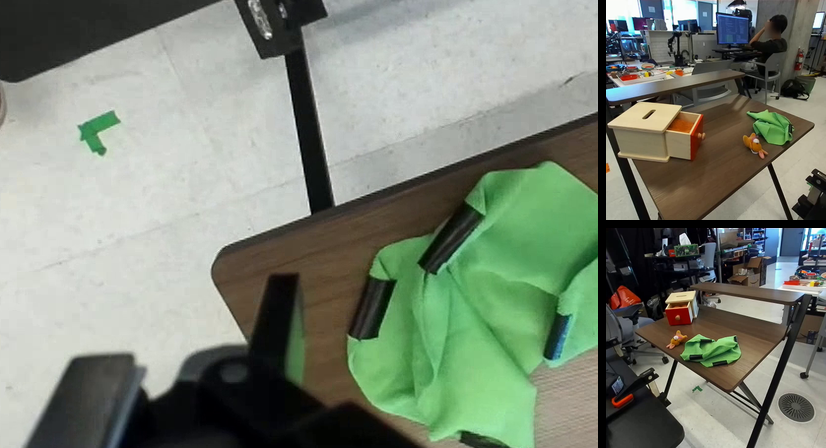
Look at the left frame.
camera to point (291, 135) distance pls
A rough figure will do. 1.25 metres
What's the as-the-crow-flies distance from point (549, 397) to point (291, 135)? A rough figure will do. 0.82 metres
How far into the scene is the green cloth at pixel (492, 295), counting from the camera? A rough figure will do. 0.47 metres
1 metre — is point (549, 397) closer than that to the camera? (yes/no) Yes
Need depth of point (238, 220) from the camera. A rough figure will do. 1.34 metres
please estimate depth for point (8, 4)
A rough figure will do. 0.41 metres
